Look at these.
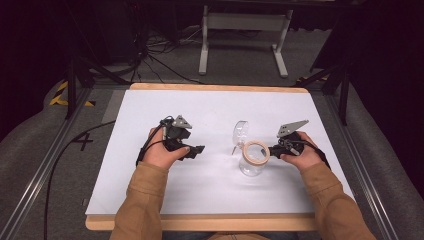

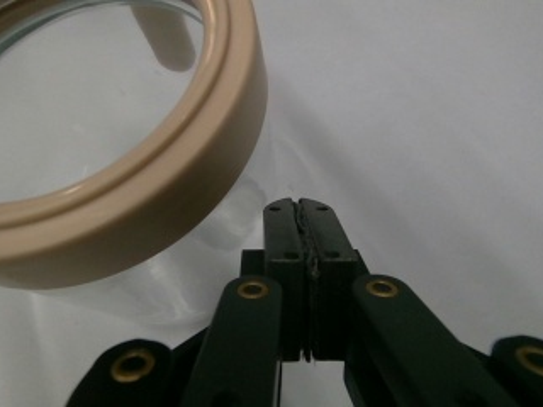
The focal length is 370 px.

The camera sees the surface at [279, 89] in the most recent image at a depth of 17.4 cm.
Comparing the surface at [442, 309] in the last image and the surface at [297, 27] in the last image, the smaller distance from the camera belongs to the surface at [442, 309] in the last image.
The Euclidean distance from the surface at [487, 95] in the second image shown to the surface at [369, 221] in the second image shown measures 8.1 cm.
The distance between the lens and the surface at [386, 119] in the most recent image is 16.3 cm.
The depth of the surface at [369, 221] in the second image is 14.4 cm.
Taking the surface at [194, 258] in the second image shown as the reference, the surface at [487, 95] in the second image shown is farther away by 2.7 cm.
